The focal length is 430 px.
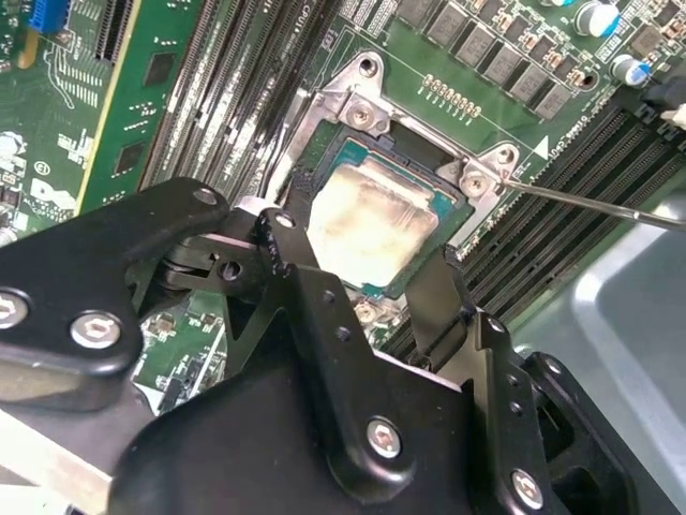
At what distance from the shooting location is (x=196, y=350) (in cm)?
20.4

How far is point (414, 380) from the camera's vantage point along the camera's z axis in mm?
87

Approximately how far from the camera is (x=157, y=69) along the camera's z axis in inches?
4.50

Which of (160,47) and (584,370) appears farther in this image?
(584,370)

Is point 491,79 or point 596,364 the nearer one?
point 491,79

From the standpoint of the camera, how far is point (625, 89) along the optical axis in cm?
13.0

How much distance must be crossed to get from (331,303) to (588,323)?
0.13 m

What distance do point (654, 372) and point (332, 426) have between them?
5.03 inches

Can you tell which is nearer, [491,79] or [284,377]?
[284,377]

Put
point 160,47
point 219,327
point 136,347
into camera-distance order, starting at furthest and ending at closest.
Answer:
point 219,327
point 160,47
point 136,347

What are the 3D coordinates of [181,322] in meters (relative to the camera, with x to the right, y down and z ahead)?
(-0.072, 0.030, 0.193)

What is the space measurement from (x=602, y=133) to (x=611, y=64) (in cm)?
2.1

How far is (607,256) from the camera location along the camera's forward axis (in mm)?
168

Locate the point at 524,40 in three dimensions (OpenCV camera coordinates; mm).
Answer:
(54, -63, 124)

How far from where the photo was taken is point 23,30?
0.11 m

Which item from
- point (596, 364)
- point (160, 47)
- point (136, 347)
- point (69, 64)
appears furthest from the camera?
point (596, 364)

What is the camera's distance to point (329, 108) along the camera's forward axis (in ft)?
0.45

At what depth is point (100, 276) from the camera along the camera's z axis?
6.7cm

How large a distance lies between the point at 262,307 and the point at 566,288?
0.14 meters

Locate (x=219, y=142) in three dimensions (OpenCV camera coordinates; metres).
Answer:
(-0.041, -0.038, 0.142)

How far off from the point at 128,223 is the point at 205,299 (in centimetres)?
10.8

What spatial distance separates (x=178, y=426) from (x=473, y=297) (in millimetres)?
147

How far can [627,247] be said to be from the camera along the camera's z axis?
0.16m
